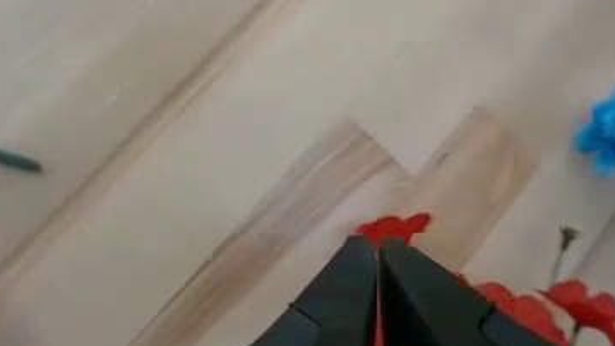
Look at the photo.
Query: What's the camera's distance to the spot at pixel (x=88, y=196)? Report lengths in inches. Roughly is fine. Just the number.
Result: 9
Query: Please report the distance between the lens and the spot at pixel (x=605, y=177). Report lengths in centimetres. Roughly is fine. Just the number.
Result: 26
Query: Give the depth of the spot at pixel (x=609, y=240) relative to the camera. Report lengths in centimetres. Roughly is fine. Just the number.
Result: 26
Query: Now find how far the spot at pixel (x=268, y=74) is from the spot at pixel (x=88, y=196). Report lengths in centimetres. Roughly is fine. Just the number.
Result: 9
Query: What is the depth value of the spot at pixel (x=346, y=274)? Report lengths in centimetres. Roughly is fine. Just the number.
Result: 9
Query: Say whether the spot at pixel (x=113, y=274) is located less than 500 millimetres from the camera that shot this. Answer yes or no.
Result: Yes
